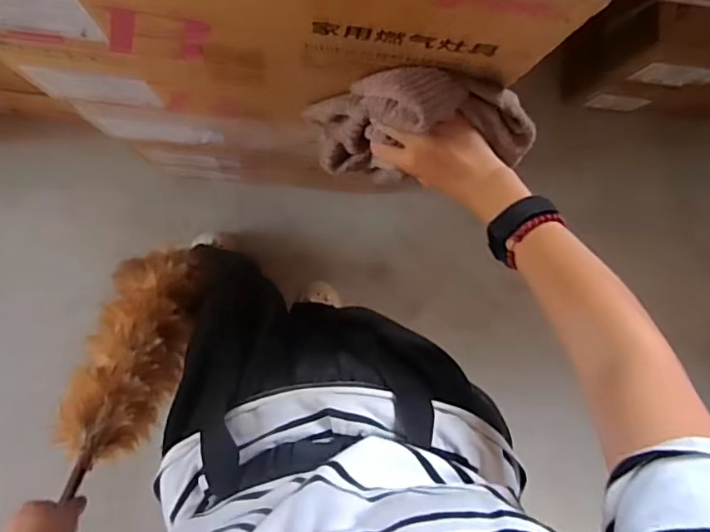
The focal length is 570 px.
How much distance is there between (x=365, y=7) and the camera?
393mm

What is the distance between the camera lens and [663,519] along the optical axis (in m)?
0.237

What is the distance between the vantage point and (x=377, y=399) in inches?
17.48

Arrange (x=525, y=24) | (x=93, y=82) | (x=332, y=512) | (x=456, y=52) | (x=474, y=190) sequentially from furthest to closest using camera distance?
(x=93, y=82) > (x=474, y=190) > (x=456, y=52) > (x=525, y=24) > (x=332, y=512)

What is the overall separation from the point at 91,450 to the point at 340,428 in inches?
15.82

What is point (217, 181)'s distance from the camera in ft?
4.532

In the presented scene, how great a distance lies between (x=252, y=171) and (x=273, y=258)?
0.239 metres

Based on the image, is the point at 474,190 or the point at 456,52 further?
the point at 474,190

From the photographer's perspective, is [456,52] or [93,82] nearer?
[456,52]

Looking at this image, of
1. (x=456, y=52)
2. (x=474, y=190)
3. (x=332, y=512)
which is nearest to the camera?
(x=332, y=512)

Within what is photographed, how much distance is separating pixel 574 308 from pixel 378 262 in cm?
101.3

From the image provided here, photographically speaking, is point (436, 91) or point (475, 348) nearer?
point (436, 91)

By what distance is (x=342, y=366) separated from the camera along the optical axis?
512mm

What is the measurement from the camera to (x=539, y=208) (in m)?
0.472

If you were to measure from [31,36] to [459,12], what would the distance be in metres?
0.378

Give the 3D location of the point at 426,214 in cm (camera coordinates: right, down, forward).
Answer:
(16.7, -11.9, 131.7)

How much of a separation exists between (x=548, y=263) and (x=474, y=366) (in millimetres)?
951

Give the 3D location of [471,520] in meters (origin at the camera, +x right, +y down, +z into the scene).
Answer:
(0.052, 0.114, 0.254)

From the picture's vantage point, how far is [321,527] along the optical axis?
26.5 cm

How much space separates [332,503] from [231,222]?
1.206 metres

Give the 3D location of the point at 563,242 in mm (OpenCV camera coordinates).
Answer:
(158, -18, 430)

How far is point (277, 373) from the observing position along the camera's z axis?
51.0cm

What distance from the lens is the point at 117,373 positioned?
741mm
